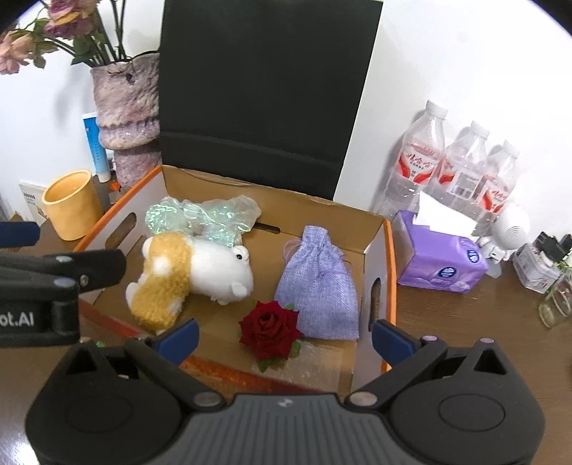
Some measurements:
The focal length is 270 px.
1. Which way would you flick the purple tissue pack, right or left from the camera's view, to shrink its gap to the lilac pouch?
left
2. If the lilac pouch slides right in the image, does the sideways gap between it and the purple tissue pack get smaller?
yes
